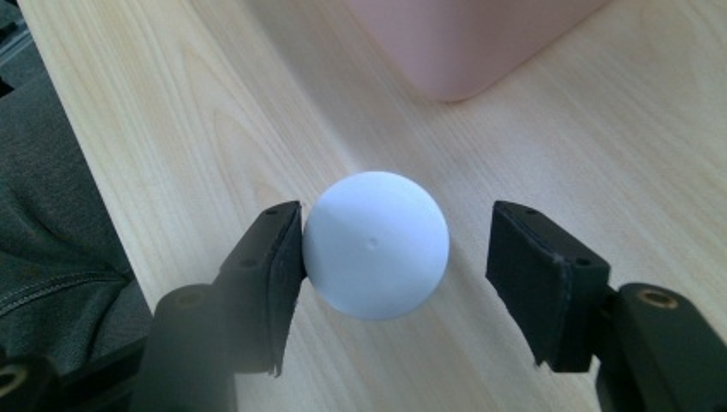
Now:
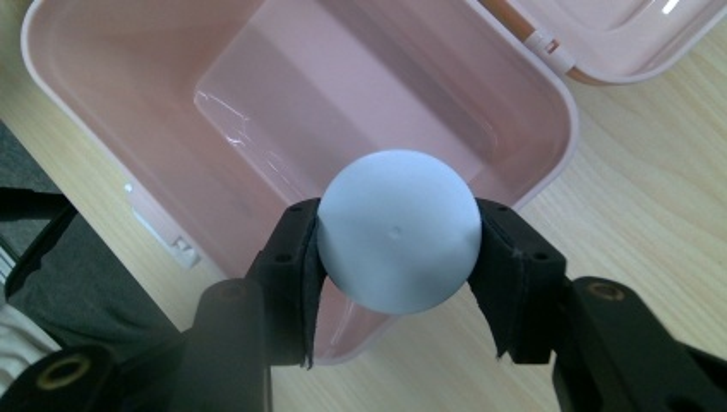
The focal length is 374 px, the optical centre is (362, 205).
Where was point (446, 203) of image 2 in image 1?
moved
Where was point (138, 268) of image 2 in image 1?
[69, 81]
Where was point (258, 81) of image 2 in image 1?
out of view
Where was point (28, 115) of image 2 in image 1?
out of view
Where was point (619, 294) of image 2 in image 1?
on the gripper
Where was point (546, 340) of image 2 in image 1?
on the gripper
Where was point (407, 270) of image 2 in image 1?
moved
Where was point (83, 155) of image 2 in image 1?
out of view
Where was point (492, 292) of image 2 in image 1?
on the gripper
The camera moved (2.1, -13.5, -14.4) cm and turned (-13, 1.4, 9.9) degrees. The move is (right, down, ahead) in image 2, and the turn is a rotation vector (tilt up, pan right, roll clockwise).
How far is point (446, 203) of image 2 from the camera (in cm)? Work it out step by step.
In image 1: it moved, so can't triangulate
Estimated depth ≈ 8.9 cm
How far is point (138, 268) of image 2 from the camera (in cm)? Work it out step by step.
In image 1: (69, 81)
Lens distortion: small
Without the rotation = (69, 81) rotated by (13, -1.4, -9.9) degrees = (-2, 36)
Shift in y = 36 - 268 = -232 px
Pixels from centre = 36 - 205 = -169 px
Depth = (focal length * move down - pixels from centre * move ahead) / shift = (374 * (-13.5) - (-169) * (-14.4)) / (-232) = (-5049 - 2433.6) / (-232) = -7482.6 / (-232) = 32.3 cm
